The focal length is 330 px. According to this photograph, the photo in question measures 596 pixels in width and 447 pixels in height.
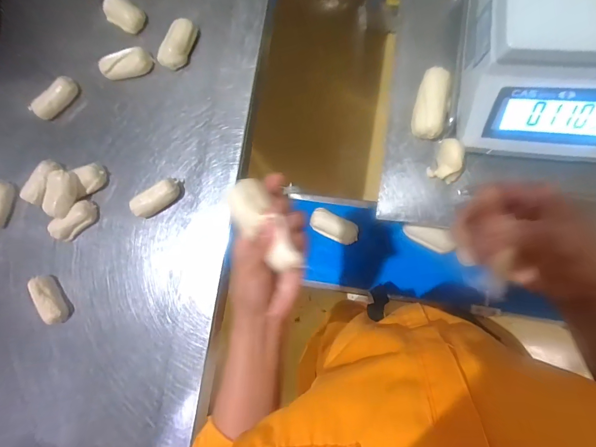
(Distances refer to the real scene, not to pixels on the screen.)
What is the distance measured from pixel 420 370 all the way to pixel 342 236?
39.3cm

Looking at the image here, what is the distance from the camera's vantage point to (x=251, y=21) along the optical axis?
57.3cm

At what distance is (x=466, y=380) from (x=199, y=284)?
18.59 inches

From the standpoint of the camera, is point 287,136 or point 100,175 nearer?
point 100,175

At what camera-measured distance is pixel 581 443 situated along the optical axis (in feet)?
0.536

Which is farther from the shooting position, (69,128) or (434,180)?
(69,128)

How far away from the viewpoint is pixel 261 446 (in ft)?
0.703

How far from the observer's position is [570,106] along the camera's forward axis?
1.150ft

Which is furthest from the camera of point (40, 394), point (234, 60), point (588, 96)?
point (40, 394)

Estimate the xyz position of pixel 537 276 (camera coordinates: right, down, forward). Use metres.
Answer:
(0.180, 0.040, 0.247)

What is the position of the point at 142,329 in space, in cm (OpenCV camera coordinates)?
(-27.7, 18.9, 58.6)

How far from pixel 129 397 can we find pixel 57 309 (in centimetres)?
20.5

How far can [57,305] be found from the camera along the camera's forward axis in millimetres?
593

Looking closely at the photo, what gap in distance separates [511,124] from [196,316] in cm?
54.2

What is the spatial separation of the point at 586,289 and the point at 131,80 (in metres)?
0.701

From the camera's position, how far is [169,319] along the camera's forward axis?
0.573m

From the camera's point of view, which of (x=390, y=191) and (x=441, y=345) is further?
(x=390, y=191)

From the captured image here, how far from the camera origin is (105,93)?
617 millimetres

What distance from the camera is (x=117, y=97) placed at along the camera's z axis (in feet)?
2.010

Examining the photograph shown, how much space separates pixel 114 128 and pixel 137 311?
339 millimetres

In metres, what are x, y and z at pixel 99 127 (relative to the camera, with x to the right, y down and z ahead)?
(-0.372, -0.181, 0.618)

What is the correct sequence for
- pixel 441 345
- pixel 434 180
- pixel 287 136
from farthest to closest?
pixel 287 136
pixel 434 180
pixel 441 345

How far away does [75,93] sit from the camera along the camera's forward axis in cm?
61.6
